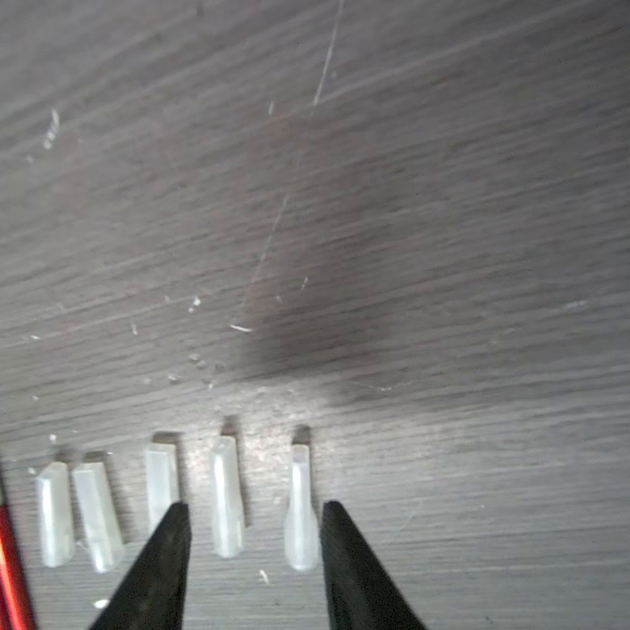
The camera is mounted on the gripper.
For the protective caps at 159,475, what's the left/right correction for the gripper? [centimeters]

left: 4.2

Is the protective caps at 159,475 beyond where the jaws end up after a 6 centimetres advance along their pointing direction? True or false?

False

